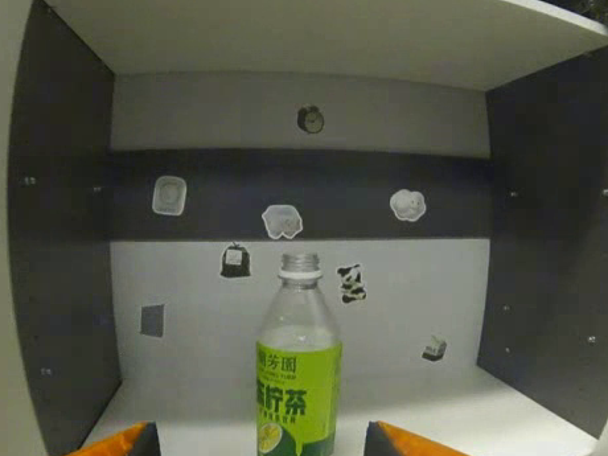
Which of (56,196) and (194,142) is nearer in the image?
(56,196)

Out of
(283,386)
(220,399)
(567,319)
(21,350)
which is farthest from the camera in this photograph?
(220,399)

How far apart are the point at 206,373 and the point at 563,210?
0.449m

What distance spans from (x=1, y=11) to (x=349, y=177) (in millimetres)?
393

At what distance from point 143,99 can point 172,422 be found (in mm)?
403

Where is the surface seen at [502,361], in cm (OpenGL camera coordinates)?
(25.6, -18.5, -46.9)

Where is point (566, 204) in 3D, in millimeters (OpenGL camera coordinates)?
(273, 31, -379)

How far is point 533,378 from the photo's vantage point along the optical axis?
1.331ft

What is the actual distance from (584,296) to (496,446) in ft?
0.596

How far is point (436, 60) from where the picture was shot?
1.358 feet

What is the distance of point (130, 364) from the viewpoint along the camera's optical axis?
451mm

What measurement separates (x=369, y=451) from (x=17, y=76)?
0.983 ft

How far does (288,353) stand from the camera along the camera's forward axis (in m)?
0.265

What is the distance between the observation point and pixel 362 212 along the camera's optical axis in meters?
0.482

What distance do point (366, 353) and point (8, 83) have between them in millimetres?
476

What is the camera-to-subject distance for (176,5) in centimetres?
28.4

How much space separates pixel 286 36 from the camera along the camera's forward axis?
0.363 meters

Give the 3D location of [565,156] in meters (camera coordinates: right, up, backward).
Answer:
(0.274, 0.087, -0.377)

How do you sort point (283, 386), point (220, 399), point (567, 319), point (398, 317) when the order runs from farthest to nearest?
point (398, 317)
point (220, 399)
point (567, 319)
point (283, 386)

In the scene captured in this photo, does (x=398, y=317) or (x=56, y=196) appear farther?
(x=398, y=317)

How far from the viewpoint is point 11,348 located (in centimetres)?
18.3

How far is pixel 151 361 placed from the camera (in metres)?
0.454

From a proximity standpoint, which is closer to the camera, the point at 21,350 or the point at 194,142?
the point at 21,350
